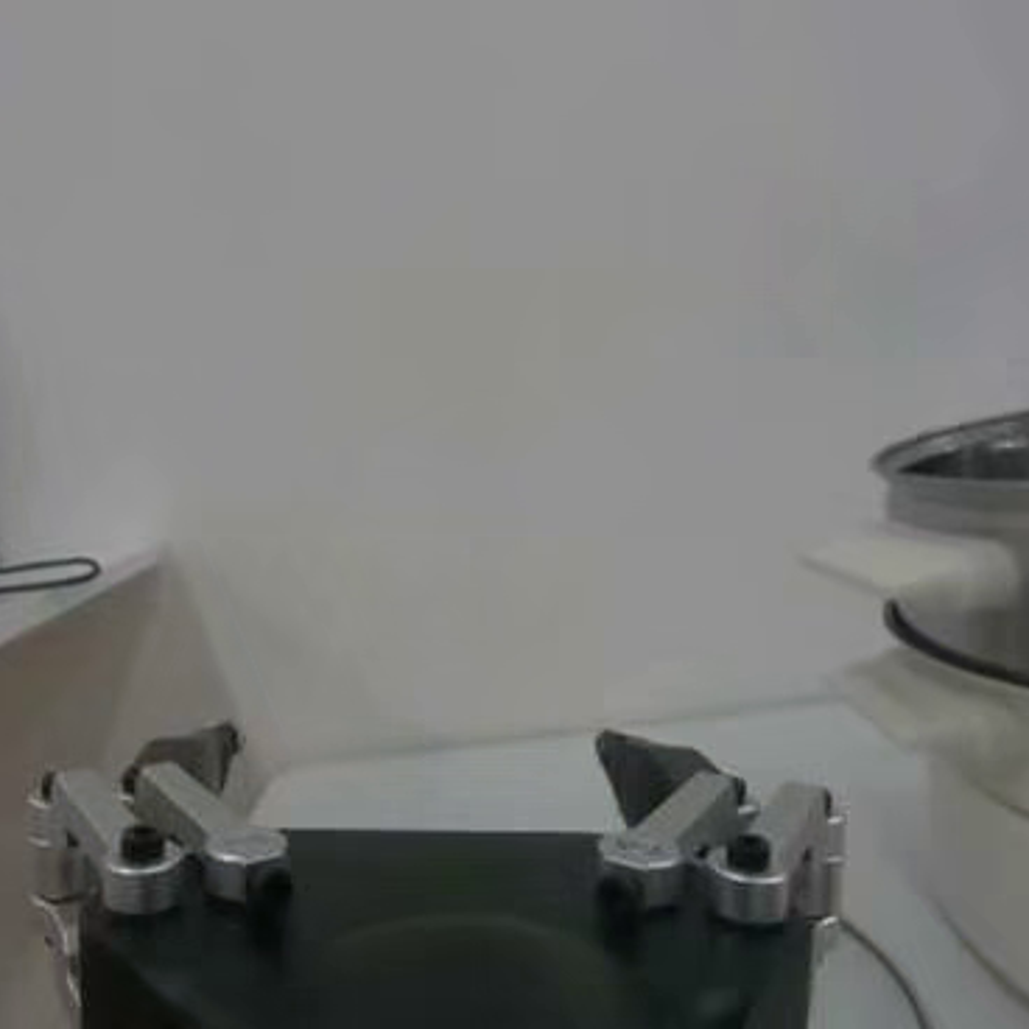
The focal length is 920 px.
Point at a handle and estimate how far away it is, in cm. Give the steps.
Location: (898, 563)
Edges: (816, 549), (1015, 582)
Size in the image = sqrt((1015 - 816)**2 + (582 - 549)**2) = 202 px
Real size ~ 7.8 cm
Distance = focal length * real size / size in the image = 920 * 7.8 / 202 = 35.5 cm
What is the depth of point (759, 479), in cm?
68.5
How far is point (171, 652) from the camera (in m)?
0.79
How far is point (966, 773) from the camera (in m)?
0.38
